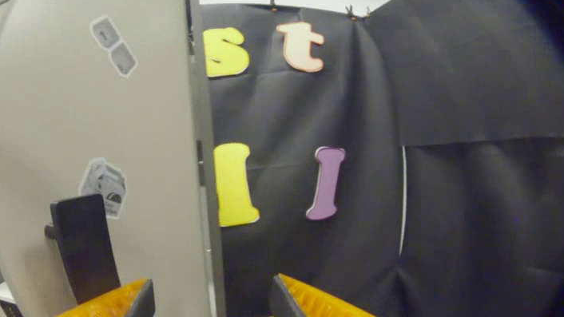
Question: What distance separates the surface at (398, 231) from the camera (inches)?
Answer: about 38.0 inches

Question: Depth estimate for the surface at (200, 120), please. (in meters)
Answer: about 0.301 meters

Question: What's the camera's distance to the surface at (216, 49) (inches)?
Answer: about 33.6 inches

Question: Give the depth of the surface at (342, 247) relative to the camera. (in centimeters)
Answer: about 93.5 centimeters

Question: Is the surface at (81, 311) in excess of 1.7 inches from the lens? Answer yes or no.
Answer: yes

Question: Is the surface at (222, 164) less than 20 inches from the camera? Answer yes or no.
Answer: no

